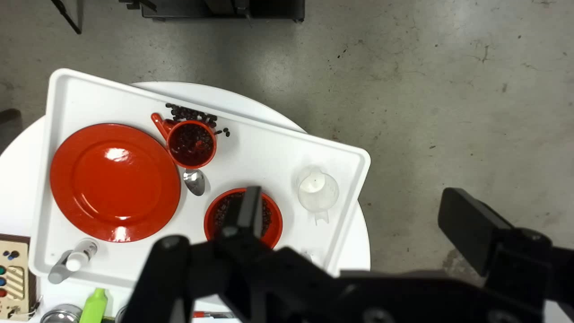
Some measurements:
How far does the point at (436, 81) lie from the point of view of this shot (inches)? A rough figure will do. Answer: 58
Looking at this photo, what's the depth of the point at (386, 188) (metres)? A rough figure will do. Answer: 1.57
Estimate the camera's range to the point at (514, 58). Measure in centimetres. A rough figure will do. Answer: 146
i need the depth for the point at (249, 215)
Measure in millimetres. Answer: 128
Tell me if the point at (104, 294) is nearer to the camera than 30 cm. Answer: No
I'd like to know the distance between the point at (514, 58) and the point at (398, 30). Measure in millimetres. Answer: 544
